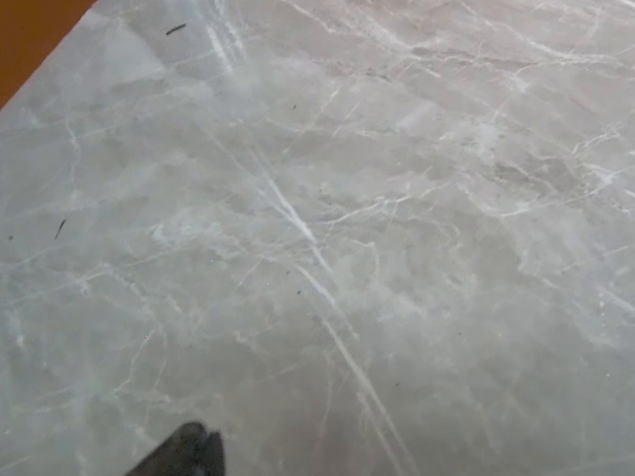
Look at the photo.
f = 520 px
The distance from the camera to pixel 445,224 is 0.193 meters.
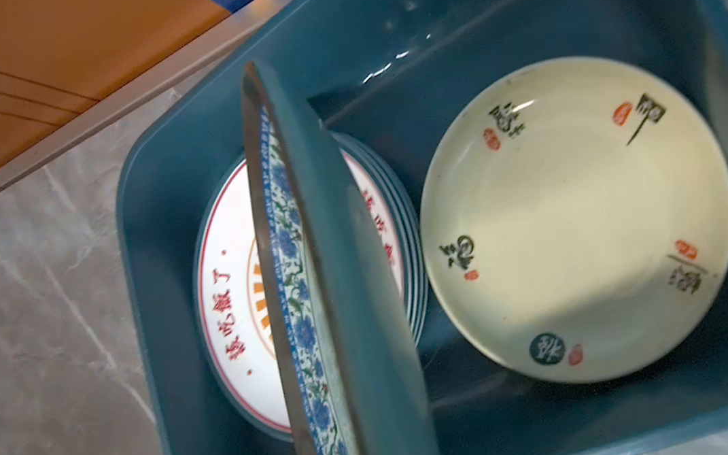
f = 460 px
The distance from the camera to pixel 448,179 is 0.254 meters.
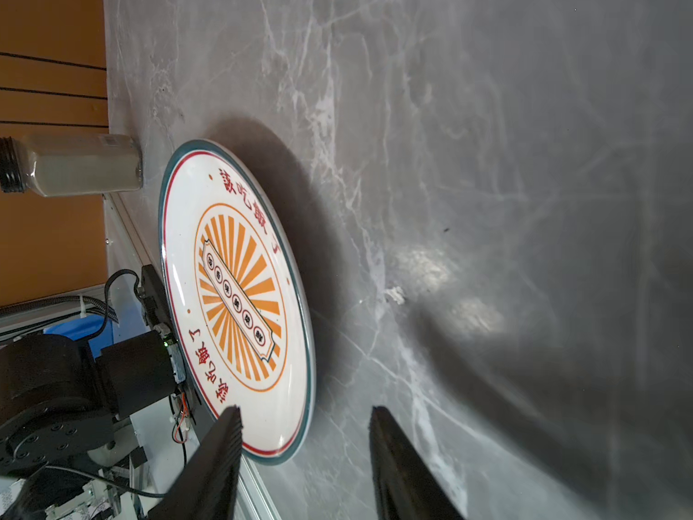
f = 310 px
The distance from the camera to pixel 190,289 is 0.229 meters.
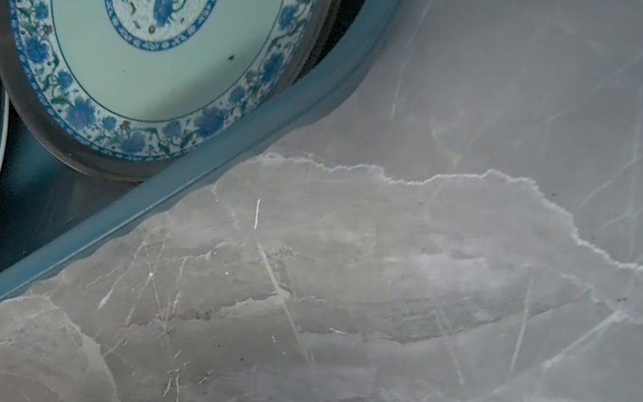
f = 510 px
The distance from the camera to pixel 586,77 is 0.201 meters.
